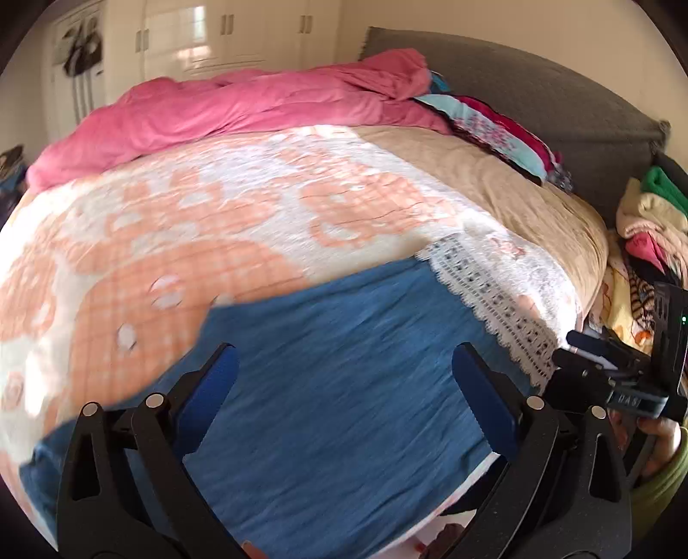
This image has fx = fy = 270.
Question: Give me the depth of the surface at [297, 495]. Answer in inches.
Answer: 5.0 in

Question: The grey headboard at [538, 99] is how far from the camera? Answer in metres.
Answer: 0.810 m

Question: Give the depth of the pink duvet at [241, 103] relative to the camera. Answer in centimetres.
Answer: 61.2 cm

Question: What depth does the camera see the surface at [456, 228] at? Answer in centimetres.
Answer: 38.8 cm

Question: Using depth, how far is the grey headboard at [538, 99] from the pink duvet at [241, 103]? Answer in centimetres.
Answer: 130.6 cm

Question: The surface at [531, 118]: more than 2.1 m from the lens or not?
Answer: No

